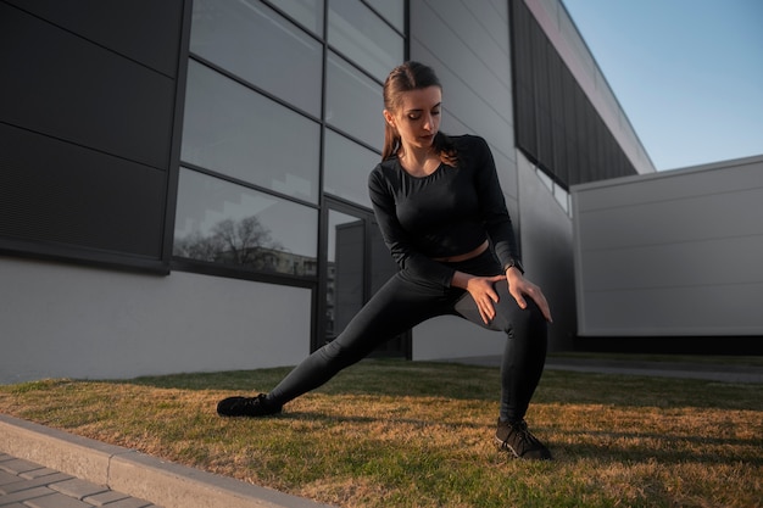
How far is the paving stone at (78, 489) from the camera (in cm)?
228.9
